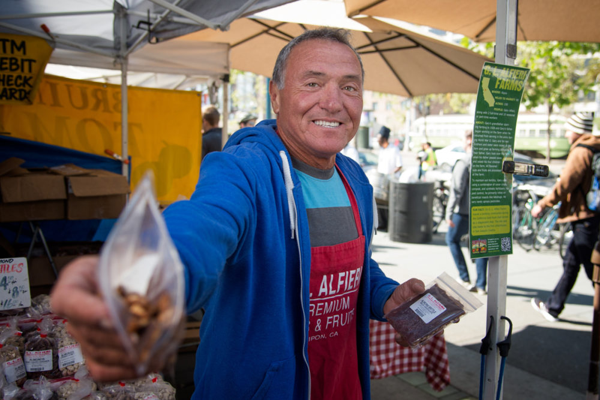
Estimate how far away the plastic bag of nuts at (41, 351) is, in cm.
211.3
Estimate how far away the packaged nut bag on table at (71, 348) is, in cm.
216.6
